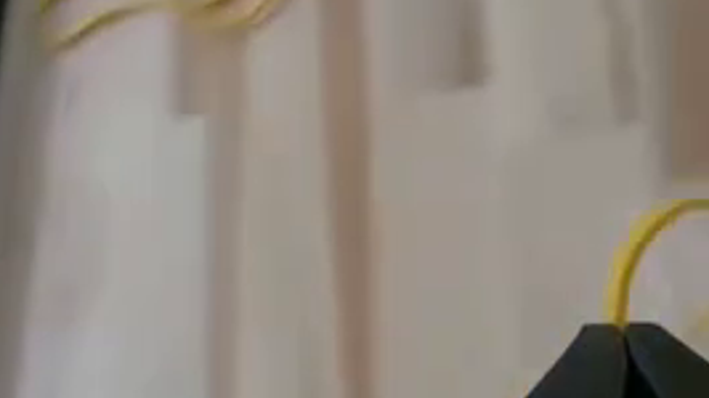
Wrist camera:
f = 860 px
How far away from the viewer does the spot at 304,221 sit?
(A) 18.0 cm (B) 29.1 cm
B
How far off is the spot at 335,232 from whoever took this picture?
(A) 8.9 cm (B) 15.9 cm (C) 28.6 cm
C
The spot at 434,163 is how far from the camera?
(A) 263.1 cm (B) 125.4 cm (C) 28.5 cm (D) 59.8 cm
C
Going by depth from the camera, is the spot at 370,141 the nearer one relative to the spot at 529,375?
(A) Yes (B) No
B
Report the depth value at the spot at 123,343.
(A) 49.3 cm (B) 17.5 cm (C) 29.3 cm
C
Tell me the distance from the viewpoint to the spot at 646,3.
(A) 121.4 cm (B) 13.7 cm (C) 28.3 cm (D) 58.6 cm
C
